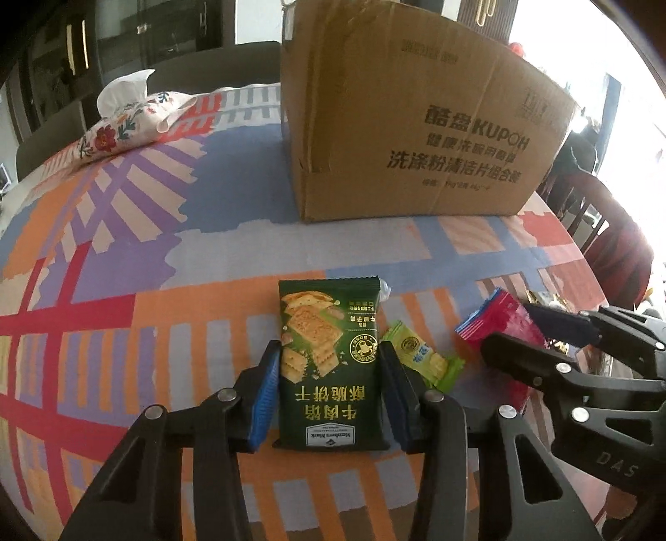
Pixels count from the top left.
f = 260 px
farther of the patterned tablecloth located at (124, 269) and the dark green cracker packet located at (328, 365) - the patterned tablecloth
deeper of the red packet located at (494, 321) and point (397, 246) - point (397, 246)
distance camera to point (290, 397) - 102 millimeters
farther item, point (366, 286) vs point (152, 219) - point (152, 219)
d(the patterned tablecloth located at (124, 269), the dark green cracker packet located at (328, 365)) - 160 millimeters
point (513, 313) distance to camera - 122 millimeters
more distant: point (420, 406) or point (531, 223) - point (531, 223)
